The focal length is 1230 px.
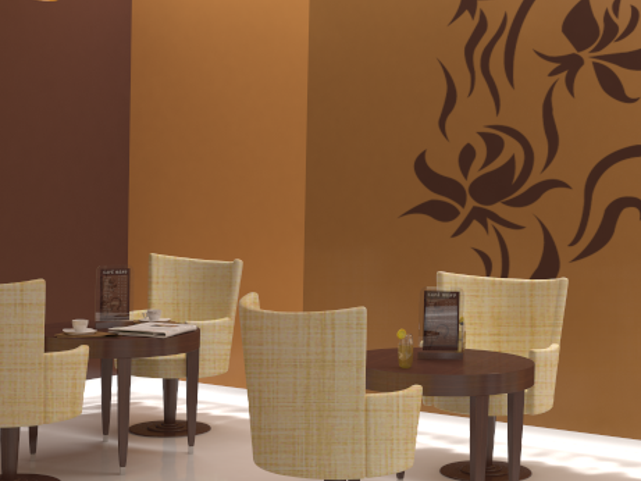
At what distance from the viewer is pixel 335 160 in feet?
25.6

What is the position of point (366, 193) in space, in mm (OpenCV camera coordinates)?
(288, -290, 7680)

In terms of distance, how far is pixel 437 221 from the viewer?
739 centimetres

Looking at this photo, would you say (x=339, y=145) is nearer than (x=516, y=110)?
No

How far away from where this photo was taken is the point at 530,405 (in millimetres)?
6068

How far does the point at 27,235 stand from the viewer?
810 cm

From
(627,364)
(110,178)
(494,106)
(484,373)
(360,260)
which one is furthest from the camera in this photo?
(110,178)

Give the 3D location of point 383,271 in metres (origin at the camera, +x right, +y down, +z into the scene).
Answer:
(0.39, 0.19, 7.62)

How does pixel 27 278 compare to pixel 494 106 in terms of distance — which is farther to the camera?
pixel 27 278

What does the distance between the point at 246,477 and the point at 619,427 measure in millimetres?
2088

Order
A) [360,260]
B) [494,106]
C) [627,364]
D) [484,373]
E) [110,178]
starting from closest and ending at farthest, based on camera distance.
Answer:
[484,373]
[627,364]
[494,106]
[360,260]
[110,178]

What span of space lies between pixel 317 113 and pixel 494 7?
1387 millimetres

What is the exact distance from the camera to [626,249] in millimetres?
6688

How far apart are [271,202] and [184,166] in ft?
2.58

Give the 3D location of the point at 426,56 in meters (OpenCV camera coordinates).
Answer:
(0.64, -1.11, 7.41)

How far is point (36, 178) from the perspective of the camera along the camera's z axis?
8.15 meters

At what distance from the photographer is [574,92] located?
269 inches

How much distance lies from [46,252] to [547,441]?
11.3 feet

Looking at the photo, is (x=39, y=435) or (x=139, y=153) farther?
(x=139, y=153)

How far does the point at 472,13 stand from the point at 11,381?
11.0ft

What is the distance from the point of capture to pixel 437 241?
7.39 meters

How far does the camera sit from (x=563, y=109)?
689cm

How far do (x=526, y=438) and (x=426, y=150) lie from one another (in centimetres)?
182
